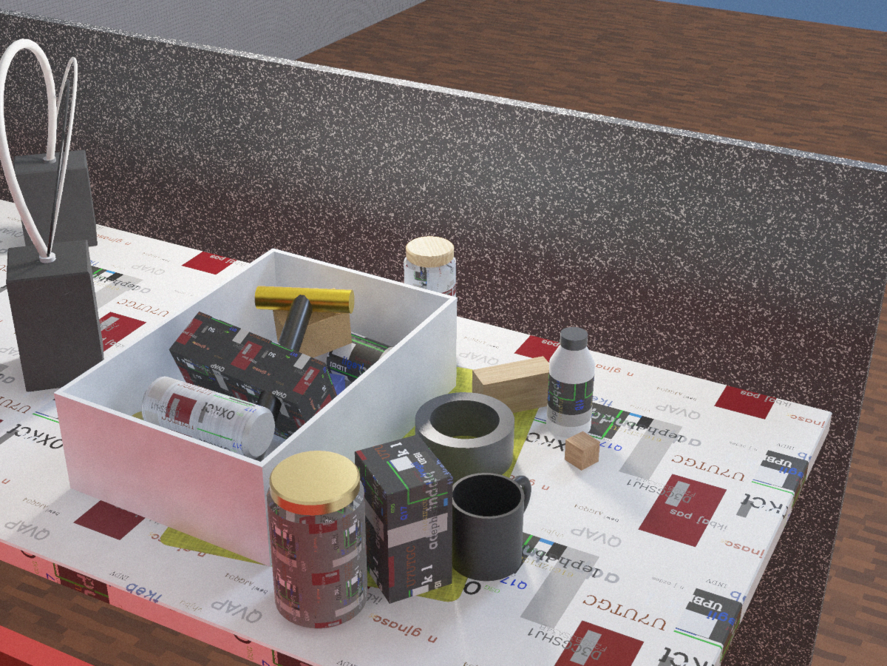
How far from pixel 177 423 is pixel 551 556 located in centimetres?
39.7

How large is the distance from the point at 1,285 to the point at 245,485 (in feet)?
2.351

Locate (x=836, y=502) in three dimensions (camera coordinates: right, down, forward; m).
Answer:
(0.538, 0.231, 1.770)

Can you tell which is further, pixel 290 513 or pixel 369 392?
pixel 369 392

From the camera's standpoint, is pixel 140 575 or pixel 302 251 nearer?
pixel 140 575

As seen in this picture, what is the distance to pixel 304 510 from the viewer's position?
3.672 feet

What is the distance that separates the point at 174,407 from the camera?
1.296 m

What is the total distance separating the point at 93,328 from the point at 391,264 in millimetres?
551

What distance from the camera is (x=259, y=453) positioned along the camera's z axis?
1.285 meters

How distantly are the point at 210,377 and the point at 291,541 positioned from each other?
12.67 inches

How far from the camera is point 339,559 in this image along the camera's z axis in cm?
115.0

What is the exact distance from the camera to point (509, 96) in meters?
4.645

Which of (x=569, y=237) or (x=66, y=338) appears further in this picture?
(x=569, y=237)

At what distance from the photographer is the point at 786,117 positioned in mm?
4473

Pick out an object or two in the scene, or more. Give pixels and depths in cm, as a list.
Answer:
- box (253, 370): 137.1 cm
- can (208, 416): 127.7 cm

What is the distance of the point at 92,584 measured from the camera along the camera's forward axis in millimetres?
1258

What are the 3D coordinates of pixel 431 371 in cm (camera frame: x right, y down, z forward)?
(-1.4, 4.4, 148.1)

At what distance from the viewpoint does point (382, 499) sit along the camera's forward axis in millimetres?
1169
